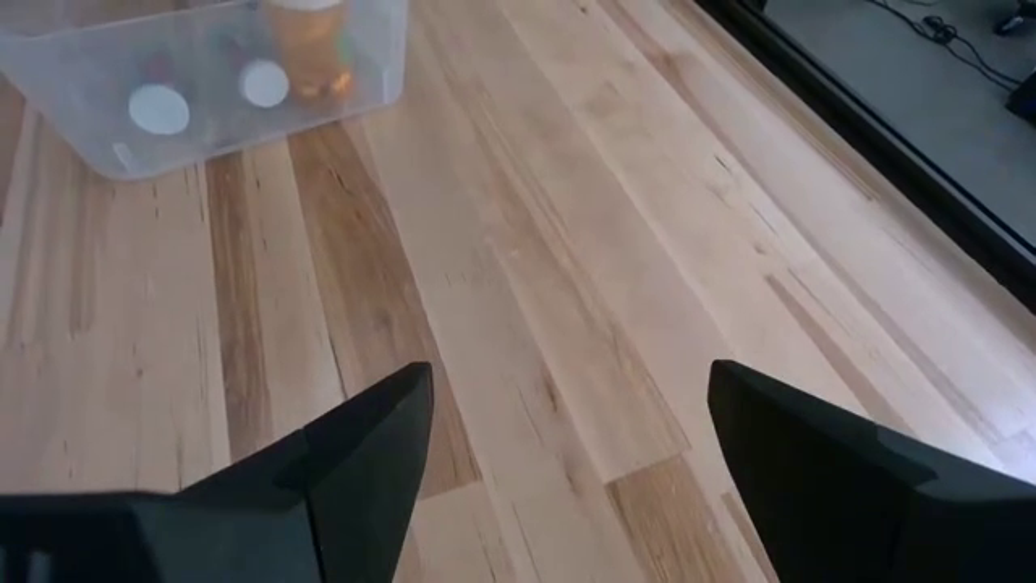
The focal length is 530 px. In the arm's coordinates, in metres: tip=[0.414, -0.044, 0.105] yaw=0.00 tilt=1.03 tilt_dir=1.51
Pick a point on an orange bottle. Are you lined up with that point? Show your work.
Orange bottle: pixel (311, 47)
Where the gripper would land if it went straight down: (529, 525)
Offset right in the image: about -0.121 m
Offset up in the image: about 0.218 m
Image right, in the arm's axes = (cos(yaw), sin(yaw)) = (cos(0.00), sin(0.00)) = (1.000, 0.000)
Image up, in the arm's axes = (-sin(yaw), cos(yaw)) = (0.000, 1.000)
Move = offset right * image right + offset up * image up = -0.121 * (1.000, 0.000) + 0.218 * (0.000, 1.000) = (-0.121, 0.218) m
New position = tip + move = (0.414, -0.044) + (-0.121, 0.218) = (0.293, 0.174) m
Length of the move = sqrt((-0.121)^2 + 0.218^2) = 0.249 m
Lined up (within 0.02 m)? 0.249 >= 0.02, so no
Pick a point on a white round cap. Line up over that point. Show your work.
White round cap: pixel (159, 110)
Where the gripper would land if it went straight down: (529, 525)
Offset right in the image: about -0.184 m
Offset up in the image: about 0.170 m
Image right, in the arm's axes = (cos(yaw), sin(yaw)) = (cos(0.00), sin(0.00)) = (1.000, 0.000)
Image up, in the arm's axes = (-sin(yaw), cos(yaw)) = (0.000, 1.000)
Move = offset right * image right + offset up * image up = -0.184 * (1.000, 0.000) + 0.170 * (0.000, 1.000) = (-0.184, 0.170) m
New position = tip + move = (0.414, -0.044) + (-0.184, 0.170) = (0.230, 0.126) m
Length of the move = sqrt((-0.184)^2 + 0.170^2) = 0.251 m
Lined up before the move (within 0.02 m)? 0.251 >= 0.02, so no
